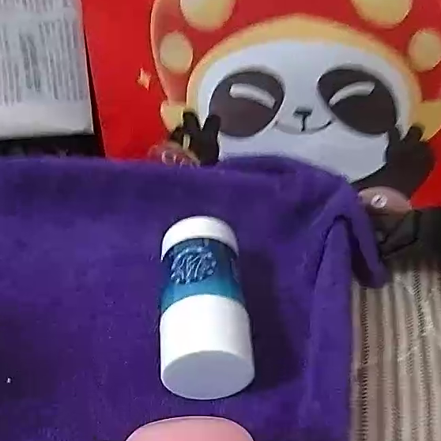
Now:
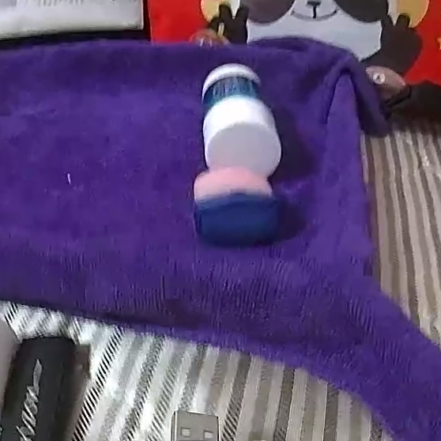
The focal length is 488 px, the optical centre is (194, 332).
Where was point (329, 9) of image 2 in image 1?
[322, 120]
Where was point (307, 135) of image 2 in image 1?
[288, 293]
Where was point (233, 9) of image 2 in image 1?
[201, 118]
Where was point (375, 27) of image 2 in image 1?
[379, 141]
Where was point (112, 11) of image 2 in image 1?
[55, 112]
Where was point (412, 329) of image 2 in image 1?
out of view
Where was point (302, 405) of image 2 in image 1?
out of view
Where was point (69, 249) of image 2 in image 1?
out of view
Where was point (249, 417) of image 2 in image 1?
out of view
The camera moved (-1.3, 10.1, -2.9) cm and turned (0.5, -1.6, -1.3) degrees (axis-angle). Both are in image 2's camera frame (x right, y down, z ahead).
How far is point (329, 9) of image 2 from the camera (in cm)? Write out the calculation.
Match in image 1: (322, 120)
Lens distortion: too large to triangulate
Depth by eye ≈ 24.9 cm
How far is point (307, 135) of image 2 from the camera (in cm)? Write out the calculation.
Match in image 1: (288, 293)
Lens distortion: too large to triangulate
Depth by eye ≈ 25.8 cm
